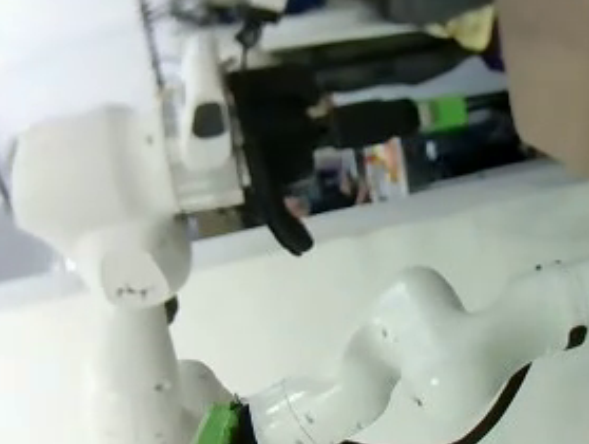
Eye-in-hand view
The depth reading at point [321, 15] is 6 feet.
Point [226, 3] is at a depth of 6 feet.
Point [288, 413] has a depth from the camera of 3 feet.
